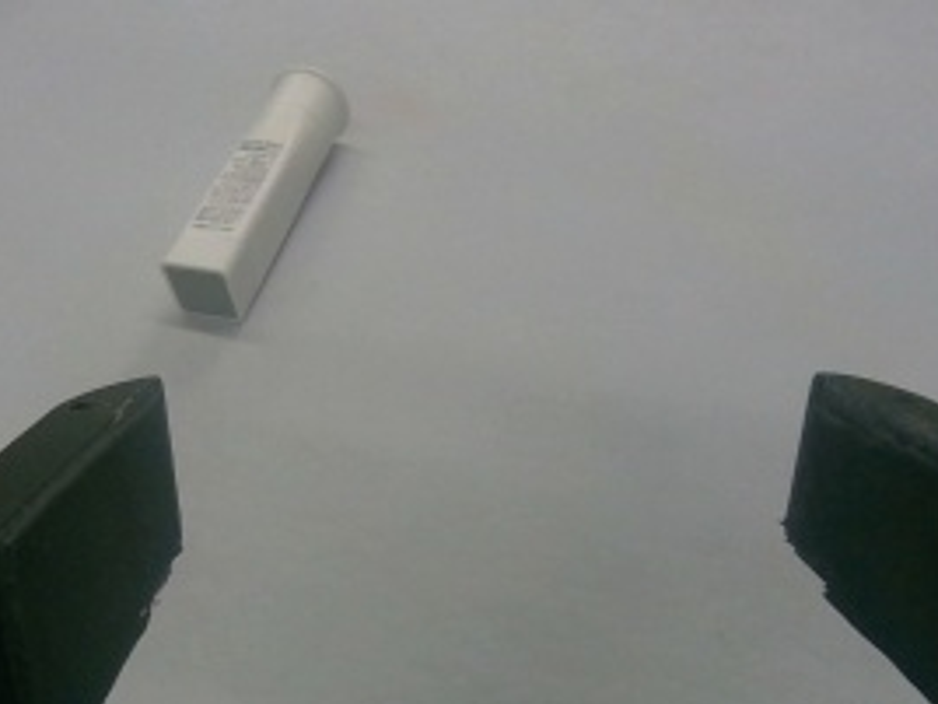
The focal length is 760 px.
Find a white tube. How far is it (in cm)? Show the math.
Location: (215, 264)
Opposite edges: (221, 172), (293, 215)
Size in pixels = √((293 − 221)² + (215 − 172)²) = 84 px
Actual size ≈ 2.3 cm
Depth = focal length × actual size / size in pixels = 760 × 2.3 / 84 = 20.8 cm
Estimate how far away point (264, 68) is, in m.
0.289
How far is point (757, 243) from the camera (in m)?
0.222
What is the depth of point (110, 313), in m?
0.212
